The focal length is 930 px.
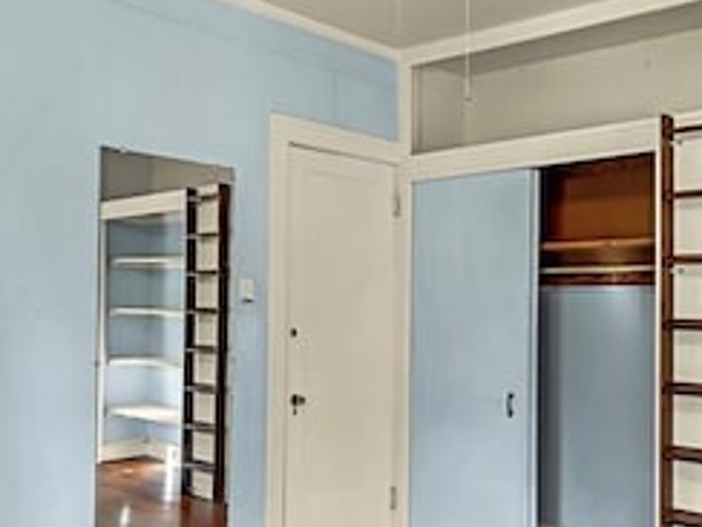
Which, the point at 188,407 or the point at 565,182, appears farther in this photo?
the point at 565,182

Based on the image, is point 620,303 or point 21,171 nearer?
point 21,171

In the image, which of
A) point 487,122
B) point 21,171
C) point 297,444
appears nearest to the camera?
point 21,171

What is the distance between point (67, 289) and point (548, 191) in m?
2.62

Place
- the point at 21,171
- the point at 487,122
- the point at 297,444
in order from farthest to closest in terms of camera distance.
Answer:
the point at 487,122 → the point at 297,444 → the point at 21,171

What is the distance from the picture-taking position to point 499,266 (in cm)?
469

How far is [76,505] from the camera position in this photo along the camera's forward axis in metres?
3.79

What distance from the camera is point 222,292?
4.38m

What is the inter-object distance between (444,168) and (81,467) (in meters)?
2.41

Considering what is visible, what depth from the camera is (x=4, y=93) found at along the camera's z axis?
12.2 feet

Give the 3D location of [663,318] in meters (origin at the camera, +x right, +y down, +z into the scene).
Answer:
(1.34, 0.24, 3.88)

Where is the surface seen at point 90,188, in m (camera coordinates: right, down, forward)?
(-1.05, -0.29, 3.95)

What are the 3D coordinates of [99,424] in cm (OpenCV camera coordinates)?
(-103, 68, 389)

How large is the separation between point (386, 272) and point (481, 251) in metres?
0.63

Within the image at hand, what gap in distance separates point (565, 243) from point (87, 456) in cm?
269

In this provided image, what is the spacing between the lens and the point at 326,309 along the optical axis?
191 inches

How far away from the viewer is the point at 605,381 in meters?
4.84

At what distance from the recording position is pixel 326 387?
482cm

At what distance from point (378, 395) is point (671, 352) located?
1.73 meters

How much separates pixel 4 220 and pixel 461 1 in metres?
2.28

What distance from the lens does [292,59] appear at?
477 centimetres

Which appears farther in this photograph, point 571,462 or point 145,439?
point 571,462

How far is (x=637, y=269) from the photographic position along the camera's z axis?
15.2ft
